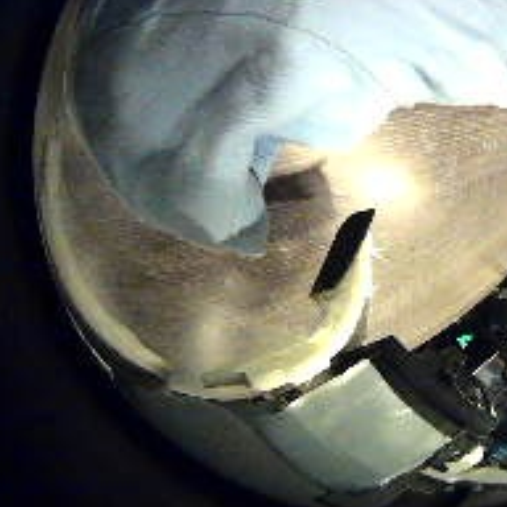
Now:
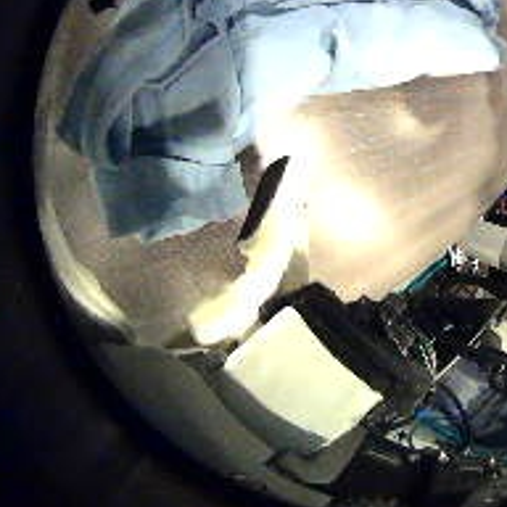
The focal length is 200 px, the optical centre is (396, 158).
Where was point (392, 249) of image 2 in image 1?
[488, 276]
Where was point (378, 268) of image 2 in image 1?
[475, 291]
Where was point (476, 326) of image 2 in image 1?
out of view
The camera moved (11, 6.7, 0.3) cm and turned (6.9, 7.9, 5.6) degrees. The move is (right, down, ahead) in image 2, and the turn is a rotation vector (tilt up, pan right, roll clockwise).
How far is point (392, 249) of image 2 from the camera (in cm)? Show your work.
Match in image 1: (488, 276)
Lens distortion: too large to triangulate
Estimated depth ≈ 21.5 cm
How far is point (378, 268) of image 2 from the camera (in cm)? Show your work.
Match in image 1: (475, 291)
Lens distortion: too large to triangulate
Estimated depth ≈ 20.6 cm
